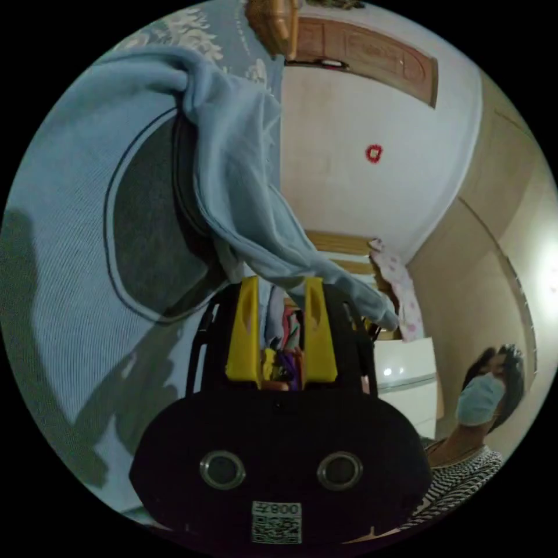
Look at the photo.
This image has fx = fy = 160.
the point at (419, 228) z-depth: 6.6 feet.
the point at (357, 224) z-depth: 7.4 feet.
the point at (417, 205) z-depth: 5.7 feet.
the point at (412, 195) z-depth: 5.4 feet.
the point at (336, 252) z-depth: 7.4 feet.
